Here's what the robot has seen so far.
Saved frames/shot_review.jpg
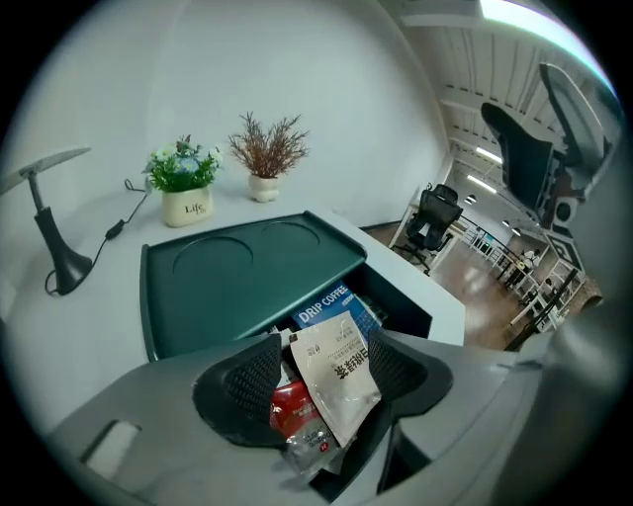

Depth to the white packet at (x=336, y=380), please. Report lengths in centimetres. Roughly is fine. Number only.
10
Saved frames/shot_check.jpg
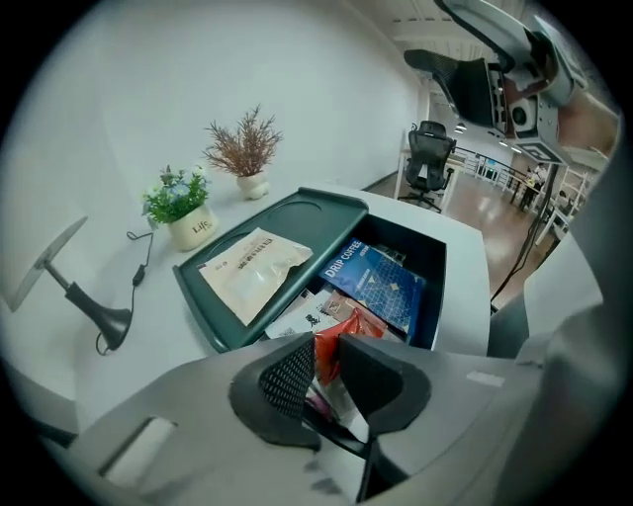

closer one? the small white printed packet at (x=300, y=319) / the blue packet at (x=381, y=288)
small white printed packet
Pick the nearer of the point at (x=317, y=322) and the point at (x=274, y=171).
point at (x=317, y=322)
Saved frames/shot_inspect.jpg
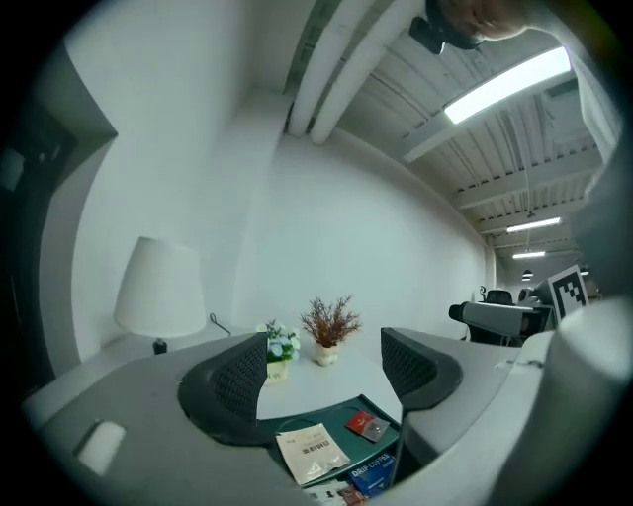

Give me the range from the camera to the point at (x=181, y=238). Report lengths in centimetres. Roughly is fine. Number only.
65
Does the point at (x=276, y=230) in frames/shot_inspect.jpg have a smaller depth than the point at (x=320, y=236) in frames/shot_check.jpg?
no
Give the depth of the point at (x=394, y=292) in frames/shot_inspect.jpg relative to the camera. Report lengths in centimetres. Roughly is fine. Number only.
146
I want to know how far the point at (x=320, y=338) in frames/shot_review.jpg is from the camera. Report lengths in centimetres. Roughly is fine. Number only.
12
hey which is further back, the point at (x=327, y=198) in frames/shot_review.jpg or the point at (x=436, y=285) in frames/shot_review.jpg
point at (x=327, y=198) in frames/shot_review.jpg
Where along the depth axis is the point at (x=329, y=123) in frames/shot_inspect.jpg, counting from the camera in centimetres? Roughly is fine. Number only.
102
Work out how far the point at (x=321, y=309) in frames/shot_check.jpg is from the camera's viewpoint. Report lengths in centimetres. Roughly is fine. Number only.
14
